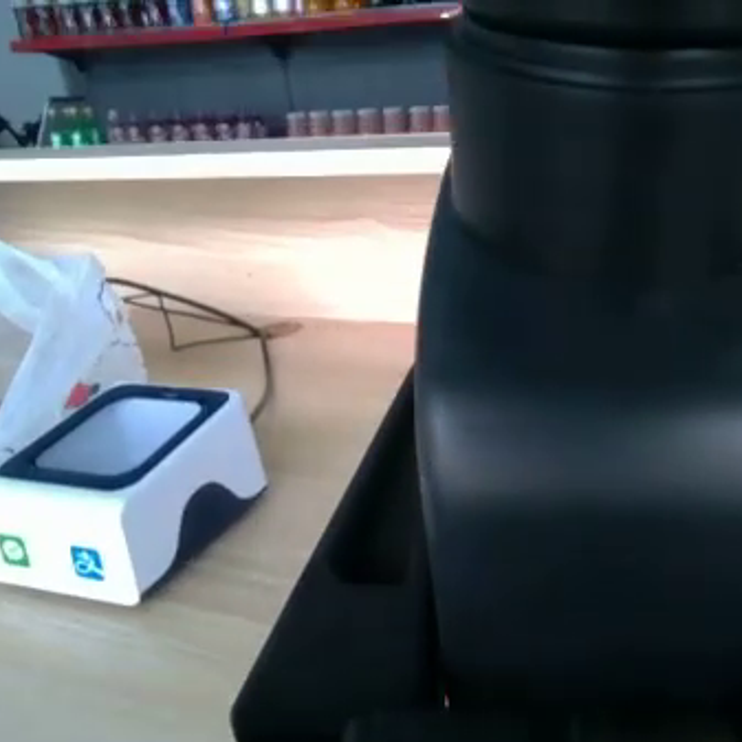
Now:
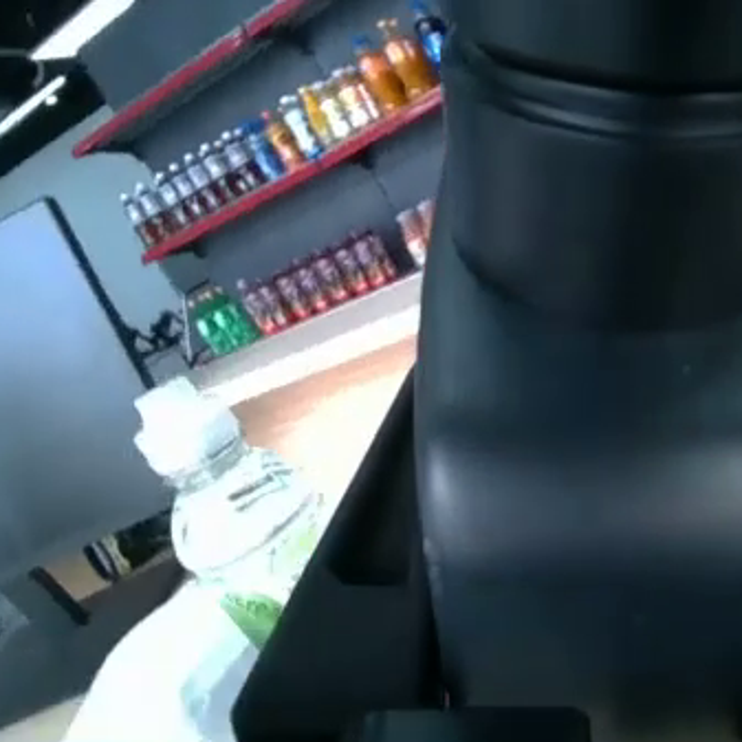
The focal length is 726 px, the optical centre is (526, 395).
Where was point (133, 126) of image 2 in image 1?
out of view
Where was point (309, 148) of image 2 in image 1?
[223, 11]
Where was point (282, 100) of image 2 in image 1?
out of view
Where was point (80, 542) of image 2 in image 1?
out of view
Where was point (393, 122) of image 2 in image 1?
[316, 23]
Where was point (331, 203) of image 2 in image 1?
[229, 75]
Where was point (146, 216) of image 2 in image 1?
[31, 4]
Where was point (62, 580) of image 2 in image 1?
out of view
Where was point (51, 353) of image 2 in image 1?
out of view
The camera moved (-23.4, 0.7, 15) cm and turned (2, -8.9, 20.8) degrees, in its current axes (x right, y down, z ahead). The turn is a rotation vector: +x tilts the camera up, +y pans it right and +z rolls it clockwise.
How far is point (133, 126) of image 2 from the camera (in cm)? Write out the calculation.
Match in image 1: out of view, so can't triangulate
Depth ~ 207.2 cm
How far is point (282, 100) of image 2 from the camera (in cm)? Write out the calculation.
Match in image 1: out of view, so can't triangulate
Depth ~ 196.4 cm
